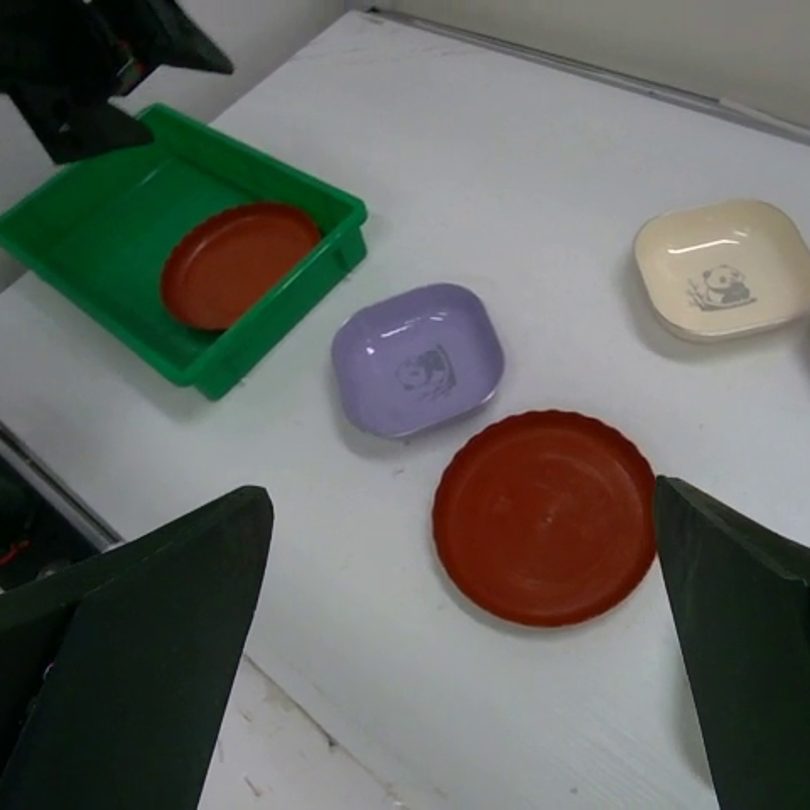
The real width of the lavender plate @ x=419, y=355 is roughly 5.7 inches.
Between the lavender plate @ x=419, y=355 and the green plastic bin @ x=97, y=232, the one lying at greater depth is the green plastic bin.
